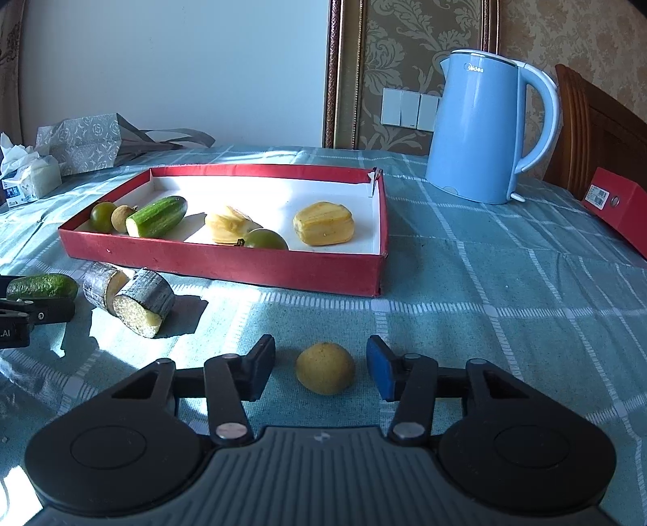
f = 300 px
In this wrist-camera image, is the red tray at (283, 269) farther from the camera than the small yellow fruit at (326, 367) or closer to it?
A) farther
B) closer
A
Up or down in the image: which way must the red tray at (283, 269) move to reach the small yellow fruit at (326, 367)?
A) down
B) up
A
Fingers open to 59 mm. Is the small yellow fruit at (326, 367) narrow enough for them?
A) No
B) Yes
B
